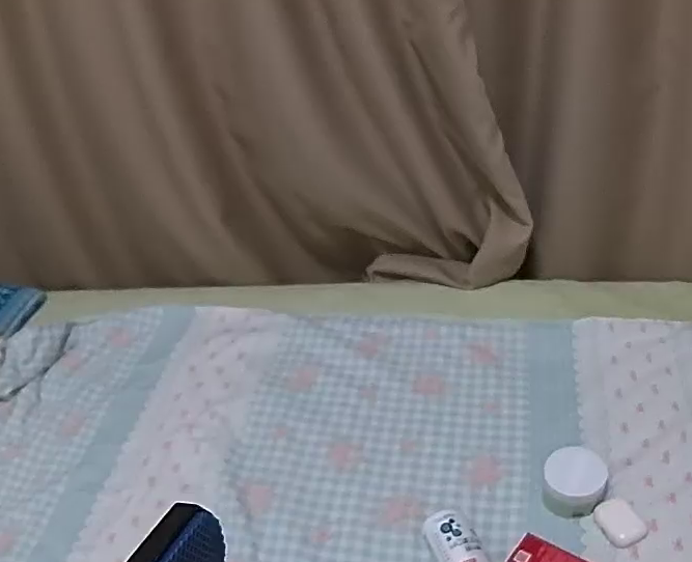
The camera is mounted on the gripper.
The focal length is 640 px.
The spot at pixel (620, 260) is at a depth of 98 centimetres.
In camera coordinates, the spot at pixel (397, 72) has a depth of 87 centimetres.
Relative to the spot at pixel (685, 41), the spot at pixel (239, 325) is further back by 21 centimetres.
